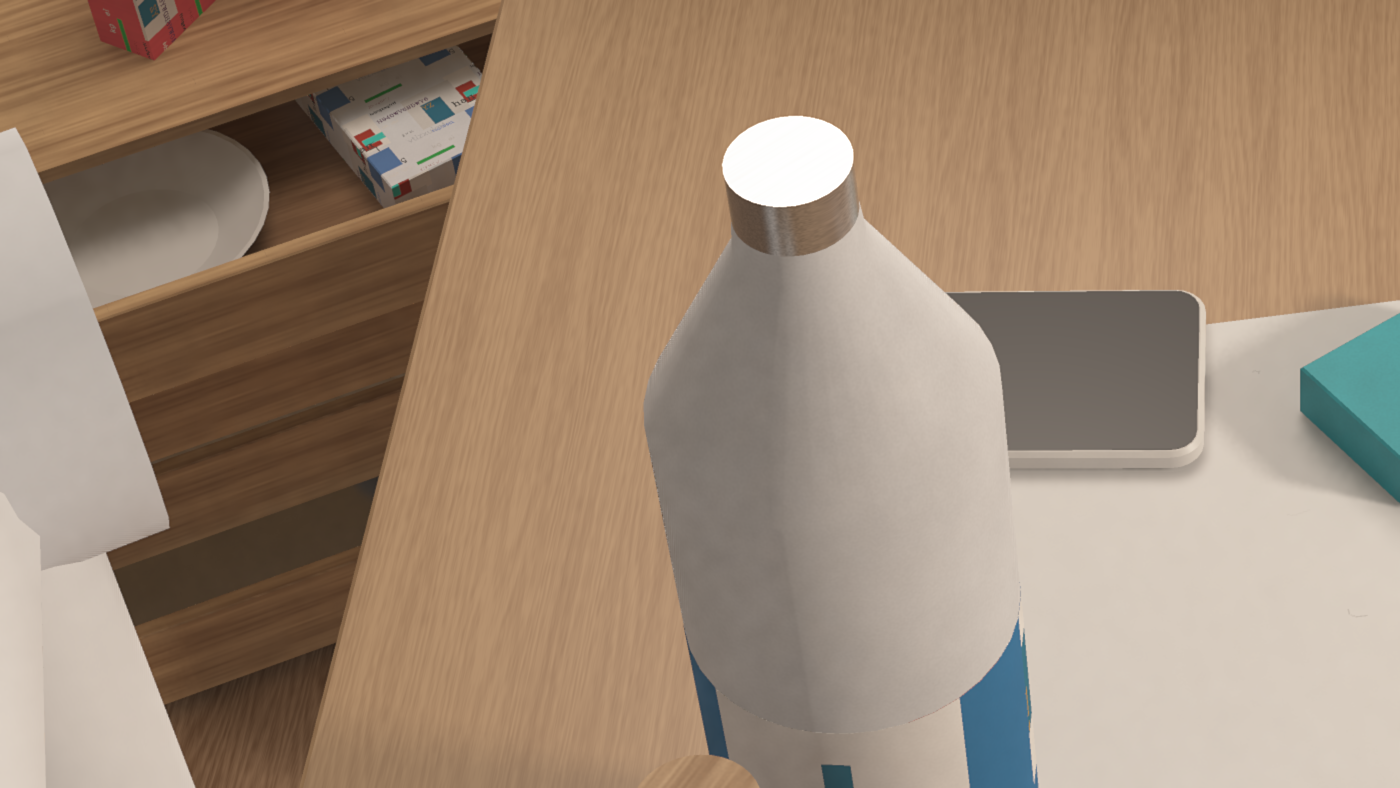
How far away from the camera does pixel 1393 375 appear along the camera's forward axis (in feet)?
3.724

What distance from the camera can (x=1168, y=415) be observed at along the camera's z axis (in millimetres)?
1154

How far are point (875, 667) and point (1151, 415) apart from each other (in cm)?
30.2

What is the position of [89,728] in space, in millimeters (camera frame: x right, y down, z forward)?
(-120, 66, 699)

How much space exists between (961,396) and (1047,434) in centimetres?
31.2

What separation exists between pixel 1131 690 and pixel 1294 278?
18.4 centimetres

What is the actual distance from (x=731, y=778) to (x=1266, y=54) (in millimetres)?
563

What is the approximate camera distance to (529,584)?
45.23 inches

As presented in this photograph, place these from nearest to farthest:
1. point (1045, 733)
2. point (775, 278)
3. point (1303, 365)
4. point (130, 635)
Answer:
point (130, 635) → point (775, 278) → point (1045, 733) → point (1303, 365)

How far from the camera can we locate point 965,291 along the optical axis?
3.988 feet

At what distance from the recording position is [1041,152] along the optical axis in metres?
1.258

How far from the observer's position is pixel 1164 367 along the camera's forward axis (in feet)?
3.833

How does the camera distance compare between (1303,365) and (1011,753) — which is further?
(1303,365)

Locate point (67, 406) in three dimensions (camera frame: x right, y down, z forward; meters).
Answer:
(-0.116, 0.002, 0.652)

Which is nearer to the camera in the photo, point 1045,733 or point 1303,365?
point 1045,733

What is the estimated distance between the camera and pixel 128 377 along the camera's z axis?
2004 mm

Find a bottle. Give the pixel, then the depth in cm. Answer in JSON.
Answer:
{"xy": [839, 496], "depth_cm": 83.6}

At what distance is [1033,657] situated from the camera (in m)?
1.102
